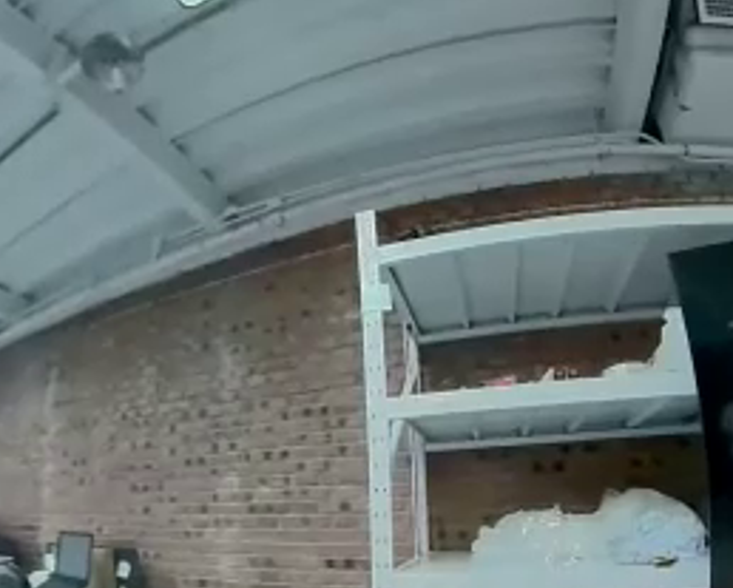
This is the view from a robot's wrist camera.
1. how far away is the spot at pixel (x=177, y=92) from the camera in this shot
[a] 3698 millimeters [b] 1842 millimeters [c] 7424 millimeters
b
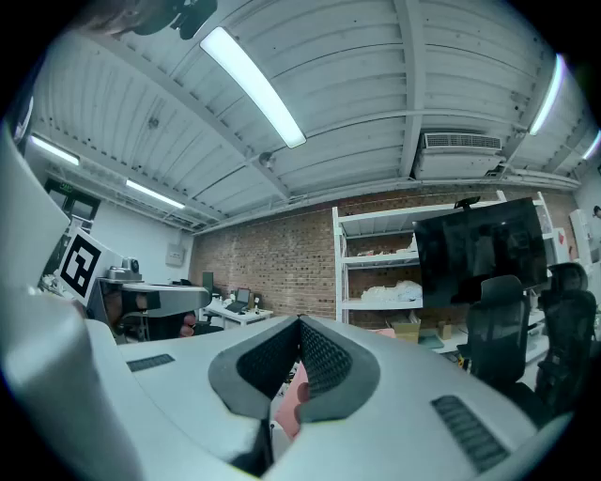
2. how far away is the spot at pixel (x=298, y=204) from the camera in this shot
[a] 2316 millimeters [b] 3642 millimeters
a
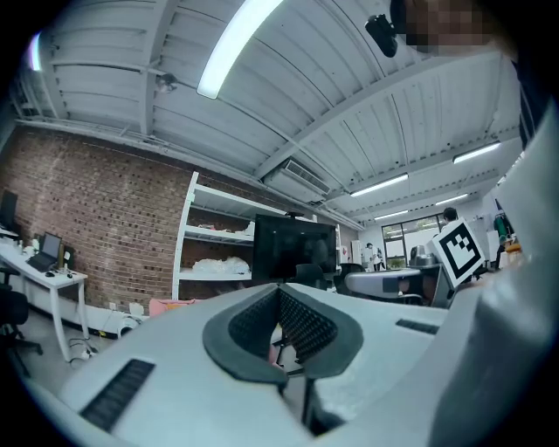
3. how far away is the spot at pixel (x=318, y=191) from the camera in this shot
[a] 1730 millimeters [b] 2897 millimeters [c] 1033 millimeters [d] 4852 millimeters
b
